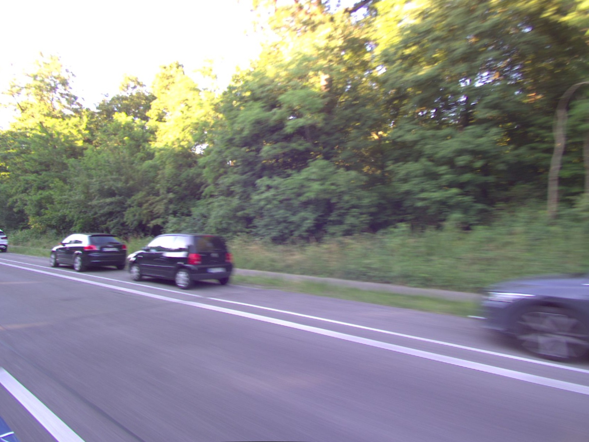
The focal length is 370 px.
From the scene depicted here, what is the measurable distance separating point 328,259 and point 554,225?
717 cm

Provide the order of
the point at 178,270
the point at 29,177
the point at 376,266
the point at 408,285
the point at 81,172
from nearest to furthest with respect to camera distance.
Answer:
the point at 178,270 → the point at 408,285 → the point at 376,266 → the point at 81,172 → the point at 29,177

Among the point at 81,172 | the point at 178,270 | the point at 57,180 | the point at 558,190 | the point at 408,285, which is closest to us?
the point at 178,270

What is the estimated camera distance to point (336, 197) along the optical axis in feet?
53.1

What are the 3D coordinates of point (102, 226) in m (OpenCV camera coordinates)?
(-15.63, 0.42, 28.92)

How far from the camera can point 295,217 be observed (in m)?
16.4

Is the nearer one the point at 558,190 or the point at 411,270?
the point at 411,270

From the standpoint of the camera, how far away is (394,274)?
38.2 feet

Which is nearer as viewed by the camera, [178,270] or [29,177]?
[178,270]

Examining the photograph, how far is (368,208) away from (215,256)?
8.58m

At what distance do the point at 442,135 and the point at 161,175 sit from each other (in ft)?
53.1

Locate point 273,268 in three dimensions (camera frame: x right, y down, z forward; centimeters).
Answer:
(-85, 184, 1463)

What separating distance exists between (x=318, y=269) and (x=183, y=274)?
18.3 ft

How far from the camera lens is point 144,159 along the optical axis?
1203 inches

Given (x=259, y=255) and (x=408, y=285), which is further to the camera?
(x=259, y=255)

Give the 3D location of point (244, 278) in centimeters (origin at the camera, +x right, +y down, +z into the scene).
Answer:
(-164, 183, 1189)

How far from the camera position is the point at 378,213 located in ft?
72.2

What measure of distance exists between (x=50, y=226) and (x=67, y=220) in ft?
11.8

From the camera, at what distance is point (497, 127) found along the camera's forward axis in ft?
56.1

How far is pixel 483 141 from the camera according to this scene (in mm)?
14329

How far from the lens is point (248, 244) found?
671 inches

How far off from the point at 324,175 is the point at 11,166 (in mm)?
43644

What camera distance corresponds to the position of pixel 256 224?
1733 cm
